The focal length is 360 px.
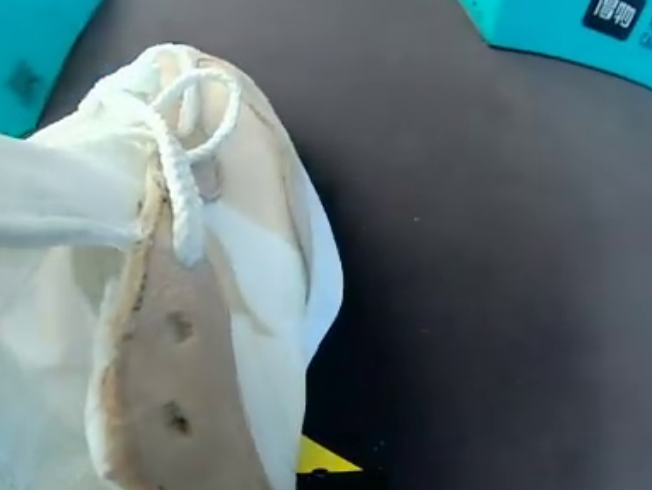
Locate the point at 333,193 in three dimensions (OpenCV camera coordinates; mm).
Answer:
(4, -28, 195)

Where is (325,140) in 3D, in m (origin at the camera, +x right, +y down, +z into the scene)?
(0.001, -0.062, 0.208)

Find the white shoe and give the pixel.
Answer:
(135, 342)

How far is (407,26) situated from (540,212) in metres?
0.174

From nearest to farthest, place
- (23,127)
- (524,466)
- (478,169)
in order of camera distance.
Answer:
(524,466), (478,169), (23,127)

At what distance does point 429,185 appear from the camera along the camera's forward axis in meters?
0.192

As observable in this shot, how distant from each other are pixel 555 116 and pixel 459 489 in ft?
0.789

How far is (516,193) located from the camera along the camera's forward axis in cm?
18.7

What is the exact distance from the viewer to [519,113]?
0.208 metres

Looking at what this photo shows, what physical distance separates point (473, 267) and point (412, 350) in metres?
0.054

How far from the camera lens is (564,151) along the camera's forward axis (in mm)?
197

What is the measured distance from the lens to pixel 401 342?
0.164m

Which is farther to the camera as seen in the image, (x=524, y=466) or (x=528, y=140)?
(x=528, y=140)

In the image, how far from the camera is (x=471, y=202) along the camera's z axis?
0.187m

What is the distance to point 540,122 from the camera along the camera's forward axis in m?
0.205

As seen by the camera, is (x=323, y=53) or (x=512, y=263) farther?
(x=323, y=53)

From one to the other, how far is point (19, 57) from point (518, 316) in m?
0.454

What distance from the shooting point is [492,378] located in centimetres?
15.4
